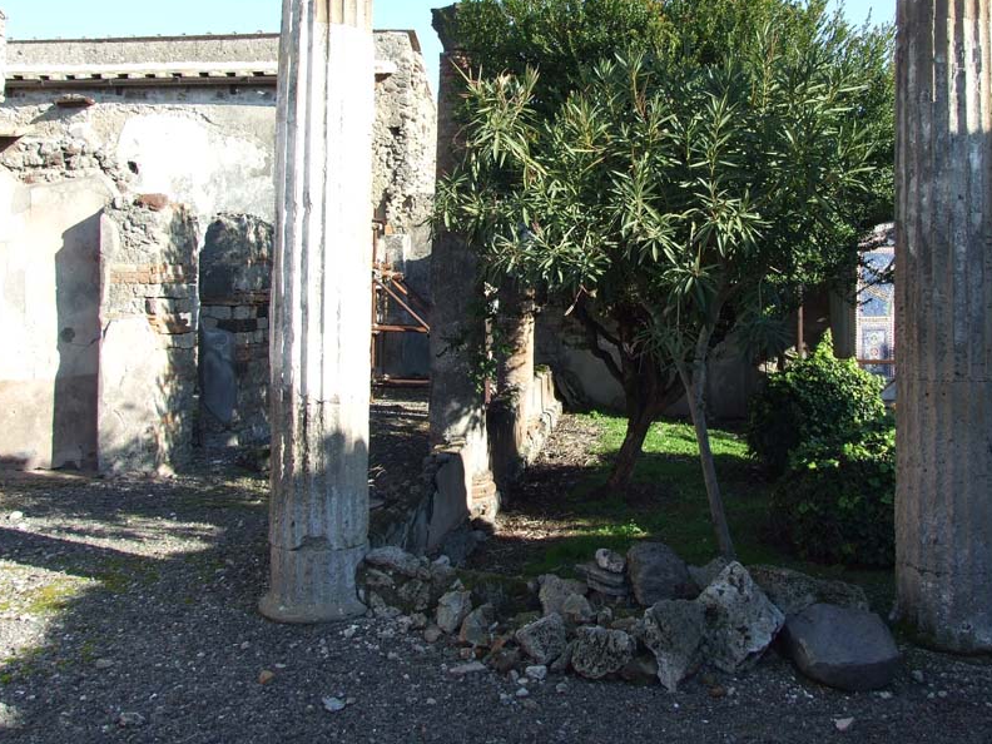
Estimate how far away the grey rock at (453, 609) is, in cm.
496.1
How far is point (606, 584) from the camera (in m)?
5.12
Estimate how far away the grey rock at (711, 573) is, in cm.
515.6
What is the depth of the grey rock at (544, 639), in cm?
466.0
